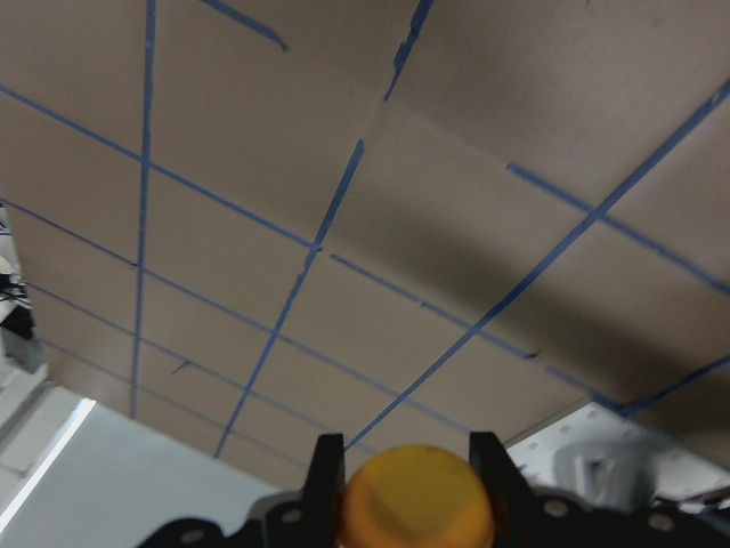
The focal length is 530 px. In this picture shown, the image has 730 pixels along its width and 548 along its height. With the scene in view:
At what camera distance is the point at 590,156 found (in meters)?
0.485

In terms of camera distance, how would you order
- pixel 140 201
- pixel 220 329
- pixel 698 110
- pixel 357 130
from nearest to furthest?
1. pixel 698 110
2. pixel 357 130
3. pixel 140 201
4. pixel 220 329

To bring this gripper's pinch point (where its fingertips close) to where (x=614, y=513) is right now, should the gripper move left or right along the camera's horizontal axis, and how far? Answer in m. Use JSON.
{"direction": "right", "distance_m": 0.040}

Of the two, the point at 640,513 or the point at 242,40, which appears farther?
the point at 242,40

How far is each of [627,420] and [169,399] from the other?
37.59 inches

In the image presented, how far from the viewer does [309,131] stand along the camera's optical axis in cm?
56.0

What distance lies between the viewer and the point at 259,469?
139.1cm

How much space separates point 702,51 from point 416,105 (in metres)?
0.230

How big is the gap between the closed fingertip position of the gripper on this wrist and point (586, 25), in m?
0.384

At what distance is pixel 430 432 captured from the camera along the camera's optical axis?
95.5cm

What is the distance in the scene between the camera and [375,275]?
695 mm

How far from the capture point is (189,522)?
0.350 feet

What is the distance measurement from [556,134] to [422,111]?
12.4 cm

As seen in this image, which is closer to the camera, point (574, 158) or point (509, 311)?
point (574, 158)

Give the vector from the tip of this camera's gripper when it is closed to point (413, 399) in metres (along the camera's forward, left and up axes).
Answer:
(0.731, -0.066, -0.152)

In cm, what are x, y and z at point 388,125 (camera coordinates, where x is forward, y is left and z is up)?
(52.5, -2.1, 14.7)

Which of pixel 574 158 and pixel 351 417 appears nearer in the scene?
pixel 574 158

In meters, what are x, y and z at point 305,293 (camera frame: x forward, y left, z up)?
(0.771, 0.090, -0.029)

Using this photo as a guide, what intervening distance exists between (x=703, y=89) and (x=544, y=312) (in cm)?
30.4

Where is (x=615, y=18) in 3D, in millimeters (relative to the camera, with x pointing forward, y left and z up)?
(398, -187, 192)

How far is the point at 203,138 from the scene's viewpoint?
2.011ft

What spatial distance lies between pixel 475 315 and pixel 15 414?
1209 millimetres

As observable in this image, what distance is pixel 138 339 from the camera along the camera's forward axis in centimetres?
104.5

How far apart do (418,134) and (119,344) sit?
2.788 feet

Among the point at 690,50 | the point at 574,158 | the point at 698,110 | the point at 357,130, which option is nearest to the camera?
the point at 690,50

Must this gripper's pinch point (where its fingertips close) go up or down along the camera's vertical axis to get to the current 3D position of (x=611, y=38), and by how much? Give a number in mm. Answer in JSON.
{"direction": "up", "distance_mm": 240}

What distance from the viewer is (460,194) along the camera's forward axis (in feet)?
1.834
